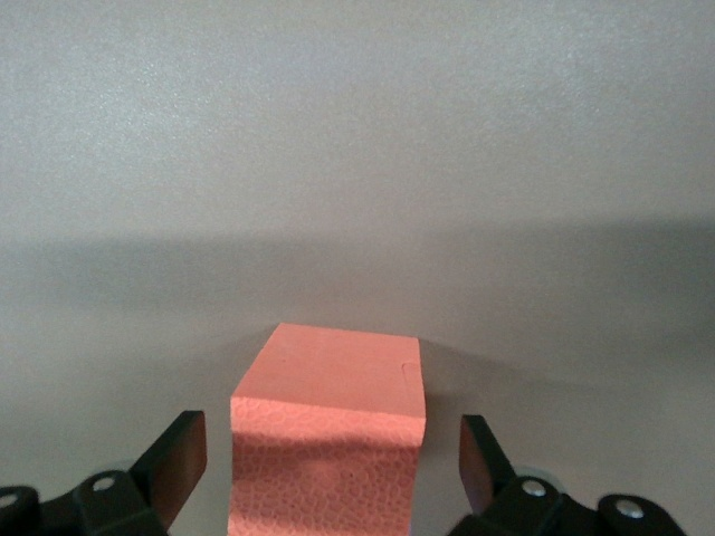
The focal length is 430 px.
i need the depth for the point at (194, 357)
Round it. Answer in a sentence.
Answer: The point at (194, 357) sits about 19 cm away.
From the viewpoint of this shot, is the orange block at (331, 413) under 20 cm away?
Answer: yes
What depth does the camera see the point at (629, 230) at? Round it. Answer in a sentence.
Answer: The camera is 16 cm from the point at (629, 230).
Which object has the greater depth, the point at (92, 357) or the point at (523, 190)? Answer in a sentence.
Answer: The point at (92, 357), it's more distant.
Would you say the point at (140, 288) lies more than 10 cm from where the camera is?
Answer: yes
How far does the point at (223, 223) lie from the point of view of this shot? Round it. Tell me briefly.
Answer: Close to 18 cm.
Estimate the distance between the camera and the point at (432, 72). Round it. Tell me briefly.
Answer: 16 cm.
